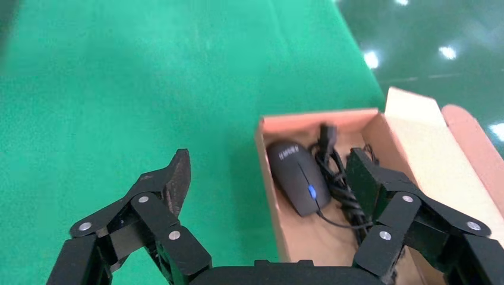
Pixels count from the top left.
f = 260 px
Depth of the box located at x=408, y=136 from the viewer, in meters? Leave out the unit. 0.379
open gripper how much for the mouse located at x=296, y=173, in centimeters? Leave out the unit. 5.5
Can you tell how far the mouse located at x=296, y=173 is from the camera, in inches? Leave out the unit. 12.2
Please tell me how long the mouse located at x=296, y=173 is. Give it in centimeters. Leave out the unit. 9.6
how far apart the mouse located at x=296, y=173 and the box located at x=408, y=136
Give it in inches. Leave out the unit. 7.7
